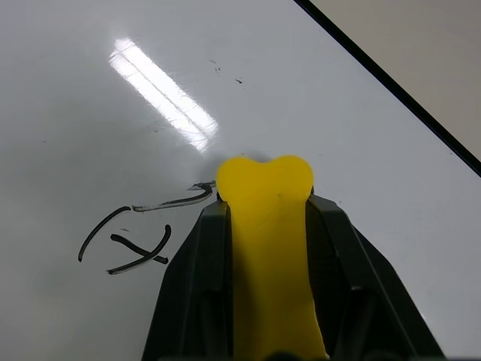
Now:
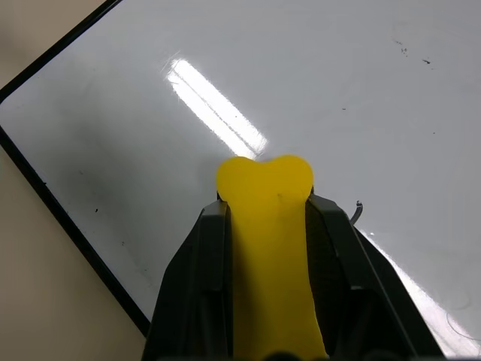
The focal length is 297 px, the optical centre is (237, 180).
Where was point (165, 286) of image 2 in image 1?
on the gripper
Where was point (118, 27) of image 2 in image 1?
out of view
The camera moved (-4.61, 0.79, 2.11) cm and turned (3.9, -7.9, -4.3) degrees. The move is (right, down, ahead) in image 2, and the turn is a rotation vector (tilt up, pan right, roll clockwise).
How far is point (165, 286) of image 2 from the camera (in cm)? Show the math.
Same point in image 1: it moves with the camera, so can't triangulate
Estimated depth ≈ 6.4 cm
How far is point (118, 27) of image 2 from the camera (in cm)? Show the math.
Same point in image 1: out of view, so can't triangulate
Estimated depth ≈ 13.5 cm
